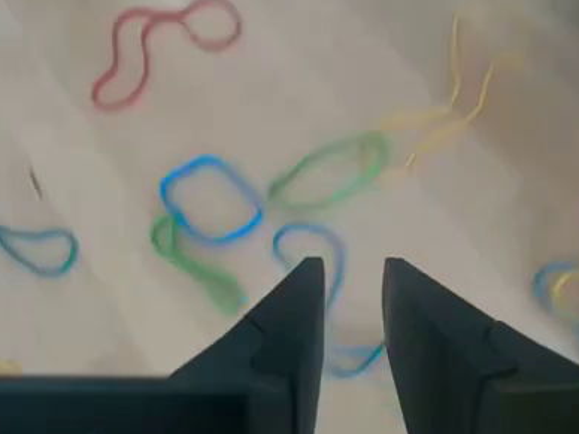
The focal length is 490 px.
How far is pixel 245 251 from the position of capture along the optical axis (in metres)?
0.29

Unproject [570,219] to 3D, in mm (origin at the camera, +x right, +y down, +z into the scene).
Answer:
(159, 2, 268)

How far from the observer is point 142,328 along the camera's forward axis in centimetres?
28.9

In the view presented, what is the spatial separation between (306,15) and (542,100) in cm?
16.3

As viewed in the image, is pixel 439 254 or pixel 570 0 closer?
pixel 439 254

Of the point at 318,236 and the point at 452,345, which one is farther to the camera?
the point at 318,236

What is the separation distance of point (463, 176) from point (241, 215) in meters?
0.14

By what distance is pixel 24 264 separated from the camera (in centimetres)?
31.1

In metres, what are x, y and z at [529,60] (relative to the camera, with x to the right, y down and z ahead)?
(0.151, -0.098, 0.296)

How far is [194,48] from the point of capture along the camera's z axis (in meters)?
0.34

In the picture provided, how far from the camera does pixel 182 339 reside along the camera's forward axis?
283mm

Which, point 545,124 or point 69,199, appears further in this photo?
point 69,199

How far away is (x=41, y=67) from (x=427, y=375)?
14.27 inches

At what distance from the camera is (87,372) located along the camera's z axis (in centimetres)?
28.7

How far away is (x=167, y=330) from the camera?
286 mm

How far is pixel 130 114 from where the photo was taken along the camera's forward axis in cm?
32.8

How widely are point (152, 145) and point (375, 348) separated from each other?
189 mm

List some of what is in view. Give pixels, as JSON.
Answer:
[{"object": "blue band", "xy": [312, 243]}]
